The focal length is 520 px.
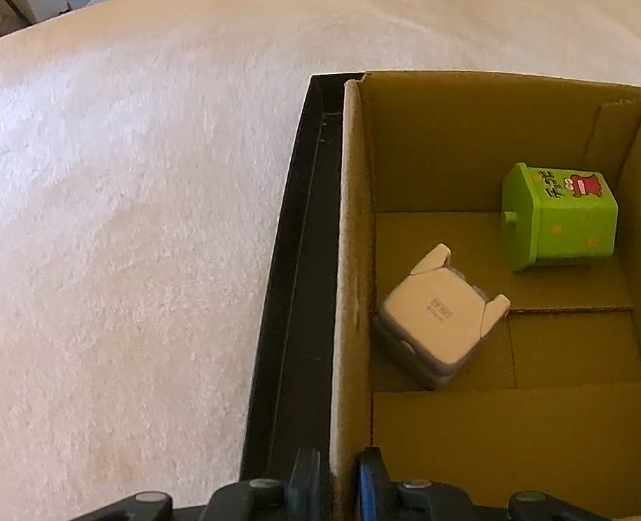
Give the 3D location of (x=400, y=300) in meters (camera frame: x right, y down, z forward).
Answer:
(0.032, 0.016, 0.208)

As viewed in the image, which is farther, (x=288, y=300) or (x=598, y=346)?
(x=288, y=300)

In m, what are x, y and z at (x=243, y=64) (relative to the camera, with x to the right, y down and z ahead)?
(-0.067, -0.172, 0.428)

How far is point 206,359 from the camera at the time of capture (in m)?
0.262

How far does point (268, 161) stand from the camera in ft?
1.135

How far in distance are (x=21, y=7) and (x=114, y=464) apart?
1.731 metres

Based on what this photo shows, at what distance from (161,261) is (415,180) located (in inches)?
6.12

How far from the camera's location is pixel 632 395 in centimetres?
20.5

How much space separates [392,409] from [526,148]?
0.140 meters

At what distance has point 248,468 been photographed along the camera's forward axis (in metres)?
0.203

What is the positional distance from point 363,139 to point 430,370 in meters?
0.106

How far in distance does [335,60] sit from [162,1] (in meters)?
0.277

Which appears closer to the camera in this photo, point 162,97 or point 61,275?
point 61,275

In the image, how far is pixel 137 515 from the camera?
0.081 meters

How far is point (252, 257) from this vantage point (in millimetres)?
297

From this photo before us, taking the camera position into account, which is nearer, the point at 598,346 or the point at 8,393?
the point at 598,346

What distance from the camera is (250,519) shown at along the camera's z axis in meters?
0.084

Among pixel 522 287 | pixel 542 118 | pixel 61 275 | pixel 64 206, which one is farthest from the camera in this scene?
pixel 64 206

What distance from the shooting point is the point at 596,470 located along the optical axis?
191 millimetres

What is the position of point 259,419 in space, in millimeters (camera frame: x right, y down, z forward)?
(-27, 70, 221)

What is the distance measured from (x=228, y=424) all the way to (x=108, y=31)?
0.493 m

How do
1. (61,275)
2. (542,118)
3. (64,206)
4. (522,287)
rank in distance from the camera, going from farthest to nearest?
1. (64,206)
2. (61,275)
3. (522,287)
4. (542,118)

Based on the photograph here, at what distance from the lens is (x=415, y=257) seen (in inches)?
10.37
